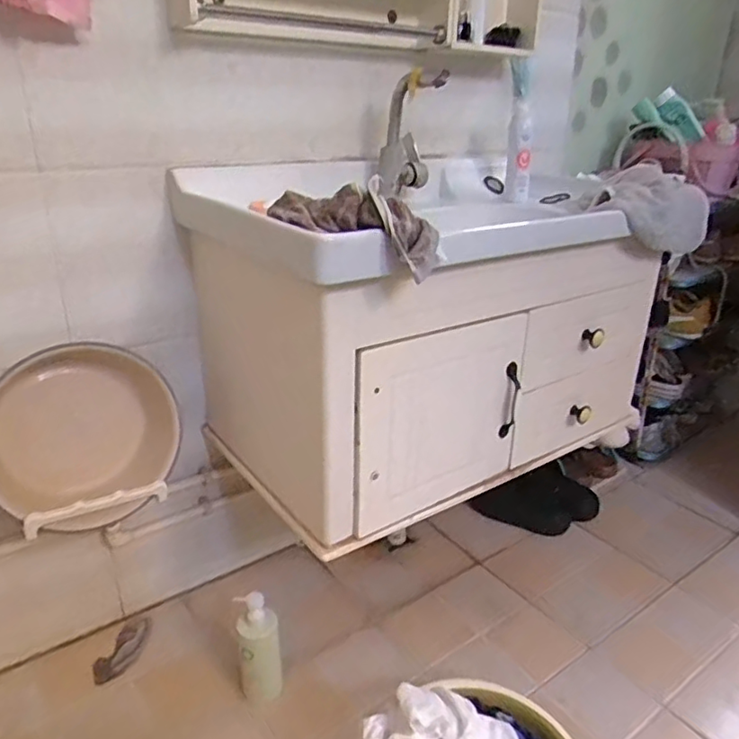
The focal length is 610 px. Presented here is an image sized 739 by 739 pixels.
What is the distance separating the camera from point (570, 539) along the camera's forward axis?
1.551 meters

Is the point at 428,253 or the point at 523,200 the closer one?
the point at 428,253

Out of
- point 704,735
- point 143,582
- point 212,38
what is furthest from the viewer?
point 143,582

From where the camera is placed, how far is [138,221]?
3.317ft

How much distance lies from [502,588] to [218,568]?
636mm

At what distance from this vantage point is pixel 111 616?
122.9 cm

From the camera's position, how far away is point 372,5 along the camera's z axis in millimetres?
1124

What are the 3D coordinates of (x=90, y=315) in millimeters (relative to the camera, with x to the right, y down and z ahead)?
(-470, -92, 1023)

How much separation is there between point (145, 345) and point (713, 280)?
1.519 metres

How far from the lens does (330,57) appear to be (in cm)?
107.7

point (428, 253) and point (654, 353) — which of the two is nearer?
point (428, 253)

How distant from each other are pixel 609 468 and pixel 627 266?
0.873 metres

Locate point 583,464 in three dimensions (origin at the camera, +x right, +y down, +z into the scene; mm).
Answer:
(613, 272, 1744)

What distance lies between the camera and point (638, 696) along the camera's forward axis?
3.587 feet

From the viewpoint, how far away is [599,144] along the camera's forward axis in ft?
5.298

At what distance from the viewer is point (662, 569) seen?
1453mm

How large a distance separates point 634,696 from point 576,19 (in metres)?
1.403

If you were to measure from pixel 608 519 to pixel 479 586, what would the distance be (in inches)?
17.45

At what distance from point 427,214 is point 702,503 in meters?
1.119

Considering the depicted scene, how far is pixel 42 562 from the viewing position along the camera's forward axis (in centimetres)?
110.1

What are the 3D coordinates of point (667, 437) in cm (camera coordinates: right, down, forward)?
(93.5, 21.3, 190.6)

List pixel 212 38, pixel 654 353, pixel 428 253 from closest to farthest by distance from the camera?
pixel 428 253, pixel 212 38, pixel 654 353
